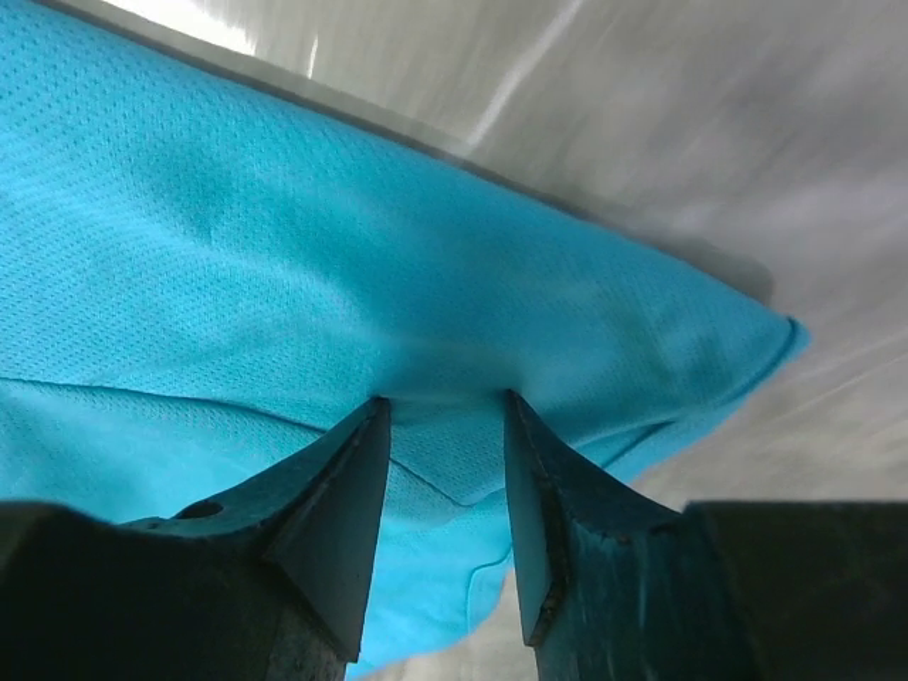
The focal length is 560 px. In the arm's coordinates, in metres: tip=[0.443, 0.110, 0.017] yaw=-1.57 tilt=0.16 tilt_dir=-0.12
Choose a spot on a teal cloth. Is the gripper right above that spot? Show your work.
Teal cloth: pixel (231, 266)
Going straight down, the gripper lands at: (445, 406)
Gap right in the picture ≈ -0.043 m
Gap up in the picture ≈ 0.047 m
Picture right, in the arm's axes = (cos(yaw), sin(yaw)) = (cos(-1.57), sin(-1.57)) = (0.001, -1.000)
Picture up, in the arm's axes = (-sin(yaw), cos(yaw)) = (1.000, 0.001)
Move = gap right × picture right + gap up × picture up = -0.043 × (0.001, -1.000) + 0.047 × (1.000, 0.001) = (0.047, 0.043) m
Goal = tip + move = (0.443, 0.110) + (0.047, 0.043) = (0.490, 0.153) m
Length of the move = √(0.047² + 0.043²) = 0.064 m
Lined up (within 0.02 m)? 0.064 ≥ 0.02, so no
